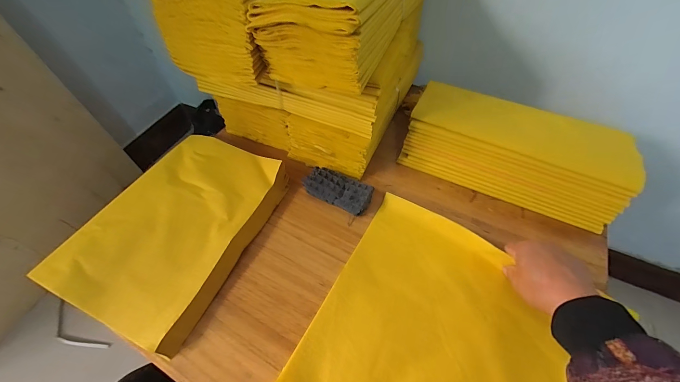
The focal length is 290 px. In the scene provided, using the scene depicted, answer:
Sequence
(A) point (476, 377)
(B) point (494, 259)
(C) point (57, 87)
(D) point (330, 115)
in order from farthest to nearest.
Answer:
(C) point (57, 87)
(D) point (330, 115)
(B) point (494, 259)
(A) point (476, 377)

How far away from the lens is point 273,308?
37.0 centimetres

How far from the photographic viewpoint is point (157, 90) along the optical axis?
3.394 feet

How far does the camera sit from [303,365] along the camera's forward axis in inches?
12.91

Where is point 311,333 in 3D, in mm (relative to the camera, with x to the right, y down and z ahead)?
(-34, 174, 348)

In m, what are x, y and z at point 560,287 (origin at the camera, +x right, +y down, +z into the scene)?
(0.226, 0.099, 0.293)

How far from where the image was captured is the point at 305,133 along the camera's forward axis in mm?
472

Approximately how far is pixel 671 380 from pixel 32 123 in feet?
3.881

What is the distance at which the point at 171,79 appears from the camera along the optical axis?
109.4cm

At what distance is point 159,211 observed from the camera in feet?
1.388

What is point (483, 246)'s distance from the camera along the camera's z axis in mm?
388

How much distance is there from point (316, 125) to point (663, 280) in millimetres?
1164

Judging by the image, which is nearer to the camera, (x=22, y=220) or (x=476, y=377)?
(x=476, y=377)

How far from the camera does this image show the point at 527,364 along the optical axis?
324mm

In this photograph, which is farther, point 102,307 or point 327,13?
point 102,307

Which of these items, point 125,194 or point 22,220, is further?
point 22,220

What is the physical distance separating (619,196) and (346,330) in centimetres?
41.7

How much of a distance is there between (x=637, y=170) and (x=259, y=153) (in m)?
0.590

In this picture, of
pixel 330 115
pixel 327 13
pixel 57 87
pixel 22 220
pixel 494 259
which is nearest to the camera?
pixel 327 13

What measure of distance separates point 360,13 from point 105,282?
439 mm

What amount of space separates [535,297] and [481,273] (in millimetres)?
73

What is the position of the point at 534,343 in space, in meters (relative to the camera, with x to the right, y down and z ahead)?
(0.227, 0.178, 0.333)

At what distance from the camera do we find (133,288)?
361 mm
